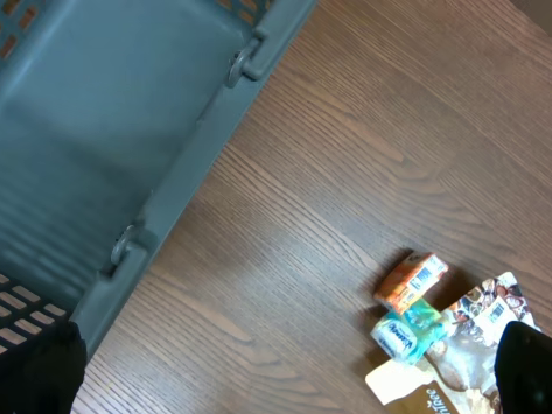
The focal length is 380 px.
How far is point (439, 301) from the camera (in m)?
0.460
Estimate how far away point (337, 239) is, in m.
0.453
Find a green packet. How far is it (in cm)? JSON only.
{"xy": [405, 332], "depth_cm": 41.9}
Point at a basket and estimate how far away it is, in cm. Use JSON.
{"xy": [74, 103], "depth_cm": 40.9}
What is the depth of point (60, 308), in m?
0.383
